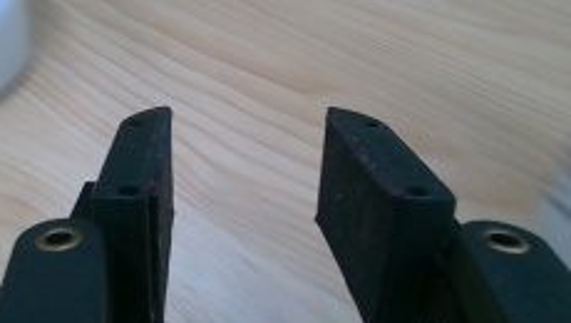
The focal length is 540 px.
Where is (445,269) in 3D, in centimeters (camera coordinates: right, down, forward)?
(2.1, 1.4, 7.8)

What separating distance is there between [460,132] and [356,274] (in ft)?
0.455

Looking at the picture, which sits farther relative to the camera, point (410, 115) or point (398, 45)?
point (398, 45)

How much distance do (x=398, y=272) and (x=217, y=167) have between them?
0.108 meters

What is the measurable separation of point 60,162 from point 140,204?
111 mm

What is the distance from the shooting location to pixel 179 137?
18.6cm

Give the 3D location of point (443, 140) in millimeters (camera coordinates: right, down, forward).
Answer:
(57, -8, 210)

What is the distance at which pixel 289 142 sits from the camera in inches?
7.66

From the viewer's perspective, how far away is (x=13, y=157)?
0.167 metres

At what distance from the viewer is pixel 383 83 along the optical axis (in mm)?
227

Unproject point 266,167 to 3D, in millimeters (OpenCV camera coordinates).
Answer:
(-7, 2, 185)

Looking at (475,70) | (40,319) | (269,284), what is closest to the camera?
(40,319)

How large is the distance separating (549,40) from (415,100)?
92 mm

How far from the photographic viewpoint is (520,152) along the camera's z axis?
213 mm

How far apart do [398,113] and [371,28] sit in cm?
5.7

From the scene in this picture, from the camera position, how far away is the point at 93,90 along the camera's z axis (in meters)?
0.194

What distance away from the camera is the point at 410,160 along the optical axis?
0.088m

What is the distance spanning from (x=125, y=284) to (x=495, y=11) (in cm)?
26.0

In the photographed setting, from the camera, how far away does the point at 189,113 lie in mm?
195

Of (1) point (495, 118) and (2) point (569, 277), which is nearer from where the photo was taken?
(2) point (569, 277)

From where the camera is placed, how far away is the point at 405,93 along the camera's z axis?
225 millimetres

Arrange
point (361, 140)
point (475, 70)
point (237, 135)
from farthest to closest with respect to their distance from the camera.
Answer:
1. point (475, 70)
2. point (237, 135)
3. point (361, 140)

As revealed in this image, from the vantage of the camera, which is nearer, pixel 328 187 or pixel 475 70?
pixel 328 187
